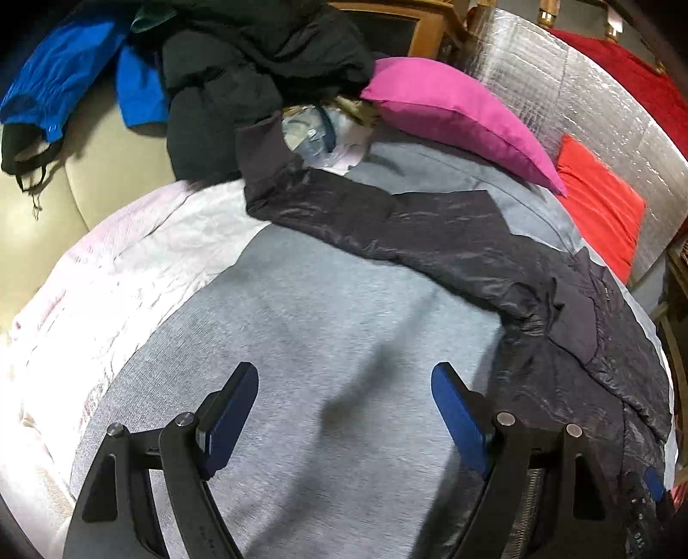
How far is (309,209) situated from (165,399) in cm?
23.0

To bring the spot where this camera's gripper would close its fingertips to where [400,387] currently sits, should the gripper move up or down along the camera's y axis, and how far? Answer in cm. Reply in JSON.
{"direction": "down", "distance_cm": 2.9}

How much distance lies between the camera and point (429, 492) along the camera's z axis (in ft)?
0.421

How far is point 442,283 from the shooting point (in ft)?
0.799

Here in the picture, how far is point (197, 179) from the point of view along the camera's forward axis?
287mm

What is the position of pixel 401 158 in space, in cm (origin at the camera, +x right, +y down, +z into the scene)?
(9.9, -23.4, 39.7)

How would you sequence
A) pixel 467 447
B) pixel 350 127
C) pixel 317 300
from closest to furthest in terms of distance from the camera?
pixel 467 447
pixel 317 300
pixel 350 127

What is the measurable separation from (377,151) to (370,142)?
2.1 centimetres

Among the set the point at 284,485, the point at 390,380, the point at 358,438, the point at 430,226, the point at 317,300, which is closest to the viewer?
the point at 284,485

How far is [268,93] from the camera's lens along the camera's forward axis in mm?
265

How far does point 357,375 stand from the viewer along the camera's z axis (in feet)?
0.577

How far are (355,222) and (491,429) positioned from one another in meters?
0.233

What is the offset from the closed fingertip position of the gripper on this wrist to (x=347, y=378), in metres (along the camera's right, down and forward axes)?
(0.003, 0.022, 0.043)

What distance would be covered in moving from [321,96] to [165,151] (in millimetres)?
275

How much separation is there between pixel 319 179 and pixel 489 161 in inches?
12.29

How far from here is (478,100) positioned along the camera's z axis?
271mm

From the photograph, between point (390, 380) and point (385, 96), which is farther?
point (385, 96)

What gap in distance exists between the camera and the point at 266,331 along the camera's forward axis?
19.1cm

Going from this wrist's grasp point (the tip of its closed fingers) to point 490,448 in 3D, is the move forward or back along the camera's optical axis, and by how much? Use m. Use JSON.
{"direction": "back", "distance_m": 0.071}

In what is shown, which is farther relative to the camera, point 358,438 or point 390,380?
point 390,380

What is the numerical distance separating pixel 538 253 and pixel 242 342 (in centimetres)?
34.4

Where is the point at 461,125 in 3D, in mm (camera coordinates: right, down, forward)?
(174, -249, 299)

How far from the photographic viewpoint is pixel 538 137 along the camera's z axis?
22.33 inches

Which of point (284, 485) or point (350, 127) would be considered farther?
point (350, 127)

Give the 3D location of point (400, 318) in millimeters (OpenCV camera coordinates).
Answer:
(46, 18, 209)

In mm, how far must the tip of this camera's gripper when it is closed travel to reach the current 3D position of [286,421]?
60

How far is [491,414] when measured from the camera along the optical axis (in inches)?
2.77
